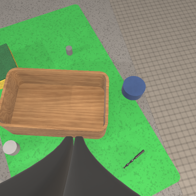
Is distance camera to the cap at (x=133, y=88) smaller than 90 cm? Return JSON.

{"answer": true}

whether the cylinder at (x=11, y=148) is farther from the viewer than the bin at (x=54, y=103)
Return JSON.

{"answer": false}

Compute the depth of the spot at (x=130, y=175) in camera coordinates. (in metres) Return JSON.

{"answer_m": 0.417}

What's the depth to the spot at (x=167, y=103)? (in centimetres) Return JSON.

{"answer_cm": 141.2}

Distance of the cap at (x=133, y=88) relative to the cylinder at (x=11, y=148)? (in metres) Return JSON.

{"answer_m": 0.301}

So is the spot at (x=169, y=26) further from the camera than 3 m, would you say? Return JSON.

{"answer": false}

